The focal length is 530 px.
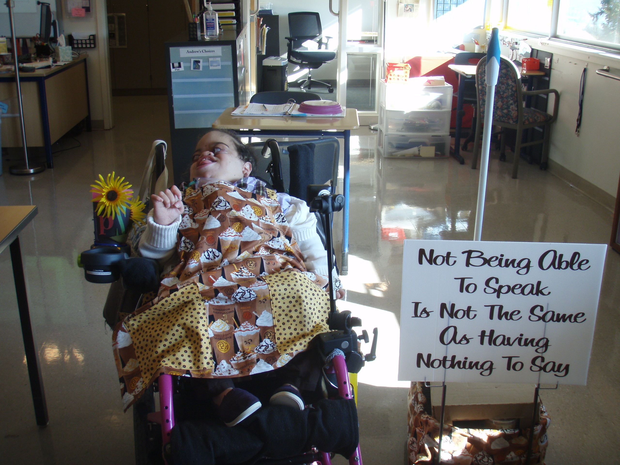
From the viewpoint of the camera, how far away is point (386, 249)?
3.12 m

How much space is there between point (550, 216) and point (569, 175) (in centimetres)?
98

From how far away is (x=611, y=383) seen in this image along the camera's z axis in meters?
1.97

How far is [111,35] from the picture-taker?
27.7 ft

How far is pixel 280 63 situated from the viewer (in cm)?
712

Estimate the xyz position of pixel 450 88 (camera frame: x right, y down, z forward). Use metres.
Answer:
(1.28, -1.32, 4.89)

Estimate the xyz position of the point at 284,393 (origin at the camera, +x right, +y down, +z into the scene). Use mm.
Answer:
(-59, 379, 1257)

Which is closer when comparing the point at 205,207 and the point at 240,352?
the point at 240,352

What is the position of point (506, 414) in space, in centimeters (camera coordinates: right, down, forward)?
(54, 50, 148)

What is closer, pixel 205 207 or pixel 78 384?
pixel 205 207

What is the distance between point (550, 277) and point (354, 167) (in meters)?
3.64

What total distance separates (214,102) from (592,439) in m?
3.07

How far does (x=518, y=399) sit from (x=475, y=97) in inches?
173

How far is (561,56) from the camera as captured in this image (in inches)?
174

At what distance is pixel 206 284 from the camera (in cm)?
137

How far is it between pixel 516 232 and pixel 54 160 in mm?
4054

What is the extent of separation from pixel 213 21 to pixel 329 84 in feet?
14.1

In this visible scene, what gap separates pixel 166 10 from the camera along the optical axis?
8.48m

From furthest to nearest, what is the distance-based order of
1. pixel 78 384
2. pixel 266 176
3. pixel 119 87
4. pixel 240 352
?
pixel 119 87 > pixel 266 176 > pixel 78 384 > pixel 240 352

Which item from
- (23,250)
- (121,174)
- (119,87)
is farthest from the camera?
(119,87)

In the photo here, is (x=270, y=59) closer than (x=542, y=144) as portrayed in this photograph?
No

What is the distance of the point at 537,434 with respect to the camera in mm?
1431

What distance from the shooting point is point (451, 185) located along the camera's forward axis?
14.1ft
